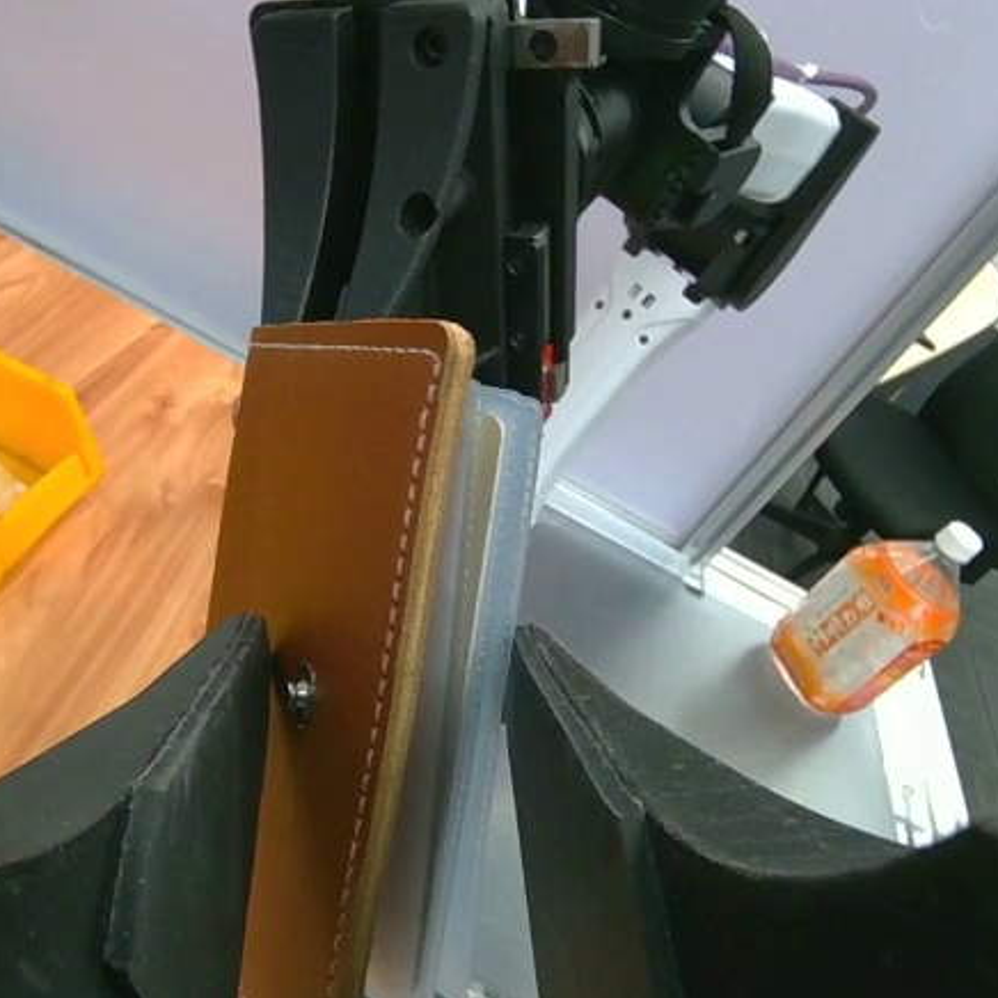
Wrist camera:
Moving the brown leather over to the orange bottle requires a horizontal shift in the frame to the right.
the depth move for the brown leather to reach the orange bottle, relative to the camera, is farther
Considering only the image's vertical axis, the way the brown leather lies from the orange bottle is up.
